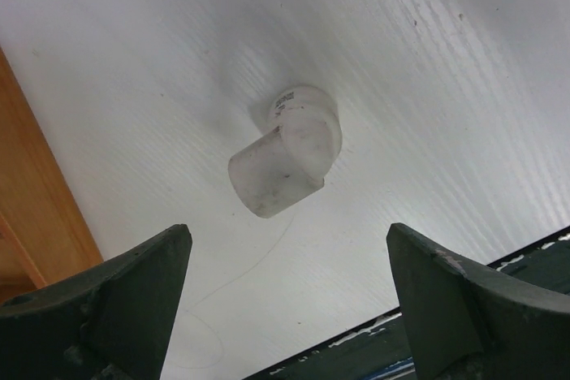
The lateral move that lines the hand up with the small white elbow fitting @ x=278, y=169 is 0.004 metres left.
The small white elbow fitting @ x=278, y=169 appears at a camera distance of 0.143 metres.
